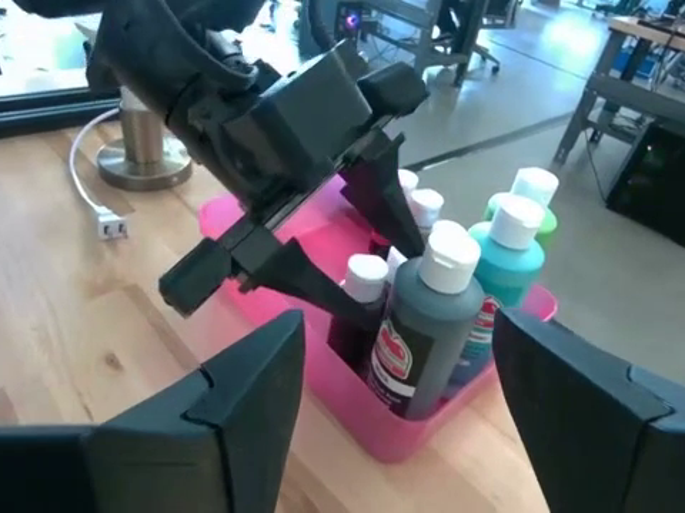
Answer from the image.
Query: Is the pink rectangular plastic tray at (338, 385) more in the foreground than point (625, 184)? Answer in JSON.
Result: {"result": true}
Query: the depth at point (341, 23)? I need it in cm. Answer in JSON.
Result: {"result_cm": 336.7}
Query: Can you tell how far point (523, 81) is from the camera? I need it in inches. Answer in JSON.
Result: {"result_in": 156.2}
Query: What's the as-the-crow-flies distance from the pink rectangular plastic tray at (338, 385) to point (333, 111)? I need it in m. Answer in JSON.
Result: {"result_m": 0.182}
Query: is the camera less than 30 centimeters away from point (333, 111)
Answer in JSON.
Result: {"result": true}
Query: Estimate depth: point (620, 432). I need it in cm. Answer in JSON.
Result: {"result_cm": 6.4}
